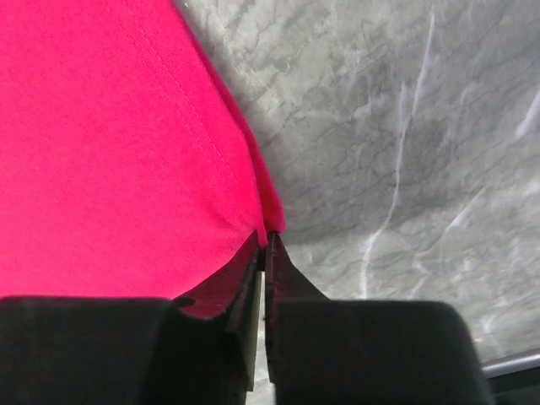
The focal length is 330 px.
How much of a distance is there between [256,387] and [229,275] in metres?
0.04

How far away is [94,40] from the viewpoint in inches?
4.31

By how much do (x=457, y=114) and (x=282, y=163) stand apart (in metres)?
0.07

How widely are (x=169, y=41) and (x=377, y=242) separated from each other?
11.6cm

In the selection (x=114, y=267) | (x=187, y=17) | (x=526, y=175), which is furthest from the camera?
(x=114, y=267)

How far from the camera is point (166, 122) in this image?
0.405 feet

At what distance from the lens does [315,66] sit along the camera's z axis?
113 mm

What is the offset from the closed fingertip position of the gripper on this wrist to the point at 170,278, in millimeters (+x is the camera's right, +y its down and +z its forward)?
(-48, 20, 16)

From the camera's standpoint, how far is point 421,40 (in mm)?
108

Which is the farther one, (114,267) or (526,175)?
(114,267)

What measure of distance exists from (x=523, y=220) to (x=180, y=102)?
5.95 inches

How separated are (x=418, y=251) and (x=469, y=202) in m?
0.03

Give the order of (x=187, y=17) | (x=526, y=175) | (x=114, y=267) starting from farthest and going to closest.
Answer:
1. (x=114, y=267)
2. (x=526, y=175)
3. (x=187, y=17)

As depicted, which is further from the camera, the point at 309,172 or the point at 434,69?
the point at 309,172

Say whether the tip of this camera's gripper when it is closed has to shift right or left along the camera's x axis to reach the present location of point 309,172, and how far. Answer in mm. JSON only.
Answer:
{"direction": "right", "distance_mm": 18}

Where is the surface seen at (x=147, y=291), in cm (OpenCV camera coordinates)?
(-6.7, 4.7, 17.0)

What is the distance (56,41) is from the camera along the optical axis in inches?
4.32

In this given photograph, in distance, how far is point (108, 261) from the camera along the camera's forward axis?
160mm

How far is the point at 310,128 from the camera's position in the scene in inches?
4.91

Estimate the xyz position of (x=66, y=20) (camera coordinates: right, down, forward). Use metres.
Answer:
(-0.068, -0.059, 0.106)

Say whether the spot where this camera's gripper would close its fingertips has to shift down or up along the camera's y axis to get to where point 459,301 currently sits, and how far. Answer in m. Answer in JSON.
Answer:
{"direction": "down", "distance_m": 0.033}

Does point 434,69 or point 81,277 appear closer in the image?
point 434,69

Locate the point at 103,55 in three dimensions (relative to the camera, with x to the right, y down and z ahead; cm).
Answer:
(-5.9, -4.9, 11.2)

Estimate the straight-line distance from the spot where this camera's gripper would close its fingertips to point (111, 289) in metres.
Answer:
0.09

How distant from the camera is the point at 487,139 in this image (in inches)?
4.93

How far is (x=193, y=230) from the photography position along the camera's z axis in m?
0.15
